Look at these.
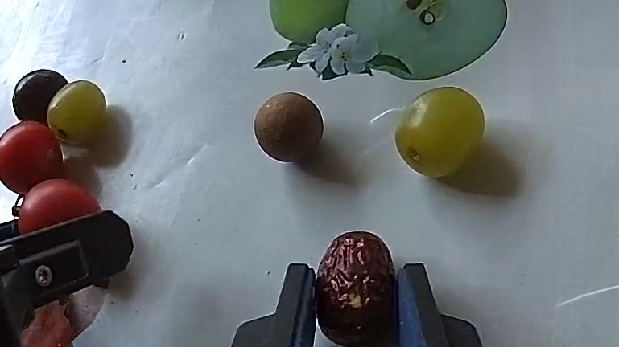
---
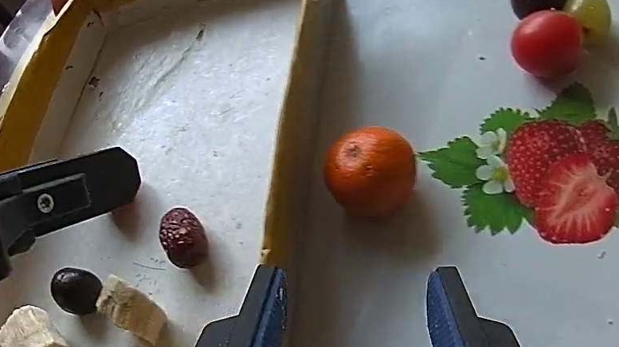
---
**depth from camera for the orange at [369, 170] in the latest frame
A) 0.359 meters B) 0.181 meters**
B) 0.181 meters

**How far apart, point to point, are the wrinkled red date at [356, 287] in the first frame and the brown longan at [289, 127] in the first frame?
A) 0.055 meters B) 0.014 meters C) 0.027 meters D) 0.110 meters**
A) 0.055 meters

